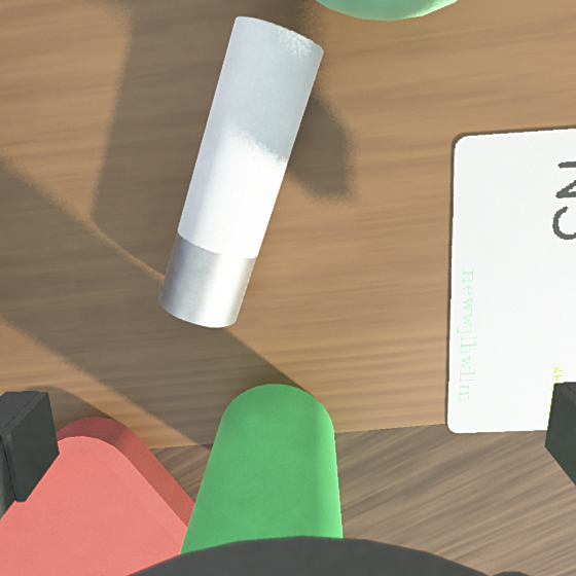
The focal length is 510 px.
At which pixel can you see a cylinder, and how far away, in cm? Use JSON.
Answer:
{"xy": [268, 472], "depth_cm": 11.1}

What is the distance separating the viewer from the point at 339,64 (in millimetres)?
126

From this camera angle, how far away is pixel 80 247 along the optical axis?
142mm

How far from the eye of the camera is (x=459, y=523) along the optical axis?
164 millimetres

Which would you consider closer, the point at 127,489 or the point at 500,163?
the point at 500,163

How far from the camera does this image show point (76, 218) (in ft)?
0.458

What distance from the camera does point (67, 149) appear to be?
0.441 feet

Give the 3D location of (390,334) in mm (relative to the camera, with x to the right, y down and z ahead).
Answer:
(29, 13, 146)

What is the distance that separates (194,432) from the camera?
0.516 feet

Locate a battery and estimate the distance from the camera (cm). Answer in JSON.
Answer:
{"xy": [239, 170], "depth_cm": 11.4}

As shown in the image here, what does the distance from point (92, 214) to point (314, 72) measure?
0.232 ft

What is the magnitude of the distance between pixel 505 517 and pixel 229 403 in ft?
0.315

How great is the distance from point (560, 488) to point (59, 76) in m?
0.188

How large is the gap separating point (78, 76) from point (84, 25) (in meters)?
0.012

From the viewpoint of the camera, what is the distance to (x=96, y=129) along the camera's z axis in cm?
13.3

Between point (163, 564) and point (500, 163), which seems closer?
point (163, 564)

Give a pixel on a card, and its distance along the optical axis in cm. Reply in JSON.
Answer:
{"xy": [511, 279], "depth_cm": 13.9}

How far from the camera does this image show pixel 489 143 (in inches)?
5.08

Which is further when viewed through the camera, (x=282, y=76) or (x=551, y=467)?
(x=551, y=467)

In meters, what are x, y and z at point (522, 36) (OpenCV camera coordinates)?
(0.057, -0.061, 0.123)
